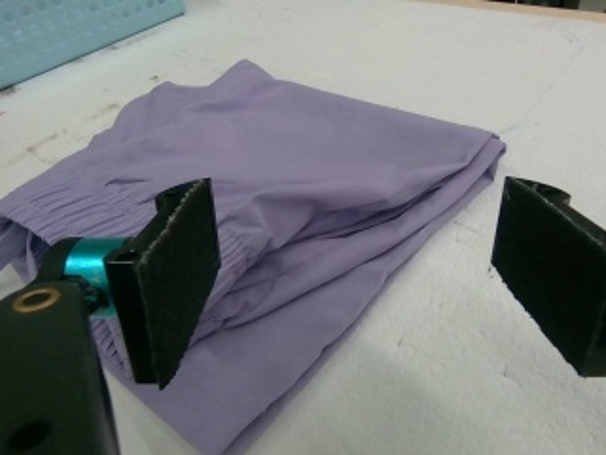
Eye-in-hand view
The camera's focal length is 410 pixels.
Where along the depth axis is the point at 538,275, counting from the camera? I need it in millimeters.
Somewhere near 87 millimeters.
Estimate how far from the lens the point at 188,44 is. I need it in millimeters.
Approximately 426 millimeters.
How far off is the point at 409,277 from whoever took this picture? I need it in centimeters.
17.7 centimeters, roughly.
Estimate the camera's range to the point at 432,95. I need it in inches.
I'd estimate 11.0 inches.
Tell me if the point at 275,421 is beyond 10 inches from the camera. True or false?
False
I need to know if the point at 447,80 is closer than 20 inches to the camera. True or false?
True
